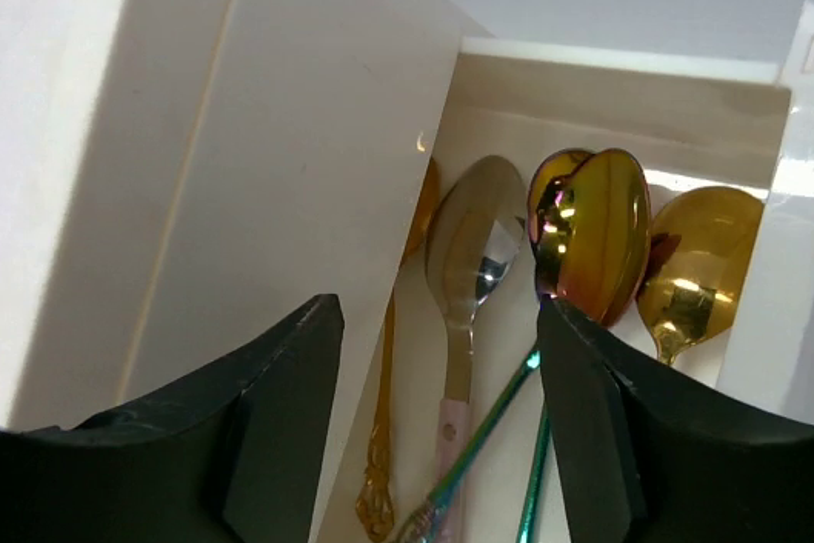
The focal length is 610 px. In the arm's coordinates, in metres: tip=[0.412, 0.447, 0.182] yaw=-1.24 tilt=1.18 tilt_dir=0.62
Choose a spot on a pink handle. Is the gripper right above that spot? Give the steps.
Pink handle: pixel (470, 274)
Going straight down, the gripper lands at: (648, 336)
Offset right in the image ≈ -0.035 m
Offset up in the image ≈ 0.021 m
Image right, in the arm's axes = (cos(yaw), sin(yaw)) = (cos(-1.24), sin(-1.24)) = (0.325, -0.946)
Image up, in the arm's axes = (-sin(yaw), cos(yaw)) = (0.946, 0.325)
Move = offset right × image right + offset up × image up = -0.035 × (0.325, -0.946) + 0.021 × (0.946, 0.325) = (0.008, 0.040) m
New position = tip + move = (0.412, 0.447) + (0.008, 0.040) = (0.420, 0.487) m
Length of the move = √(0.008² + 0.040²) = 0.041 m
Lined up (within 0.02 m)? 0.041 ≥ 0.02, so no
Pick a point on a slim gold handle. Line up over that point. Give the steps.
Slim gold handle: pixel (379, 459)
Going straight down, the gripper lands at: (648, 336)
Offset right in the image ≈ -0.086 m
Offset up in the image ≈ -0.051 m
Image right, in the arm's axes = (cos(yaw), sin(yaw)) = (cos(-1.24), sin(-1.24)) = (0.325, -0.946)
Image up, in the arm's axes = (-sin(yaw), cos(yaw)) = (0.946, 0.325)
Move = offset right × image right + offset up × image up = -0.086 × (0.325, -0.946) + (-0.051) × (0.946, 0.325) = (-0.076, 0.065) m
New position = tip + move = (0.412, 0.447) + (-0.076, 0.065) = (0.336, 0.512) m
Length of the move = √((-0.076)² + 0.065²) = 0.100 m
Lined up already (within 0.02 m)? 0.100 ≥ 0.02, so no
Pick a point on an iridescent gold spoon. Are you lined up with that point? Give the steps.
Iridescent gold spoon: pixel (593, 236)
Going straight down, the gripper lands at: (648, 336)
Offset right in the image ≈ 0.019 m (as if seen from straight overhead; perspective puts the point's pixel left of the landing spot)
Offset up in the image ≈ 0.026 m
Image right, in the arm's axes = (cos(yaw), sin(yaw)) = (cos(-1.24), sin(-1.24)) = (0.325, -0.946)
Image up, in the arm's axes = (-sin(yaw), cos(yaw)) = (0.946, 0.325)
Move = offset right × image right + offset up × image up = 0.019 × (0.325, -0.946) + 0.026 × (0.946, 0.325) = (0.031, -0.010) m
New position = tip + move = (0.412, 0.447) + (0.031, -0.010) = (0.443, 0.437) m
Length of the move = √(0.031² + (-0.010)²) = 0.033 m
Lined up (within 0.02 m)? 0.033 ≥ 0.02, so no
